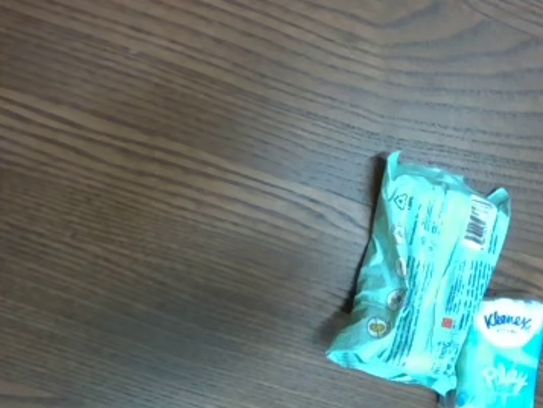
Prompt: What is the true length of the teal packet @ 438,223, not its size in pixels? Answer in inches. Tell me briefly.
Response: Roughly 4.7 in at its longest.

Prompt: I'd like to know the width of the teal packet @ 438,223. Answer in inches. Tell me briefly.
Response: 2.6 in, roughly.

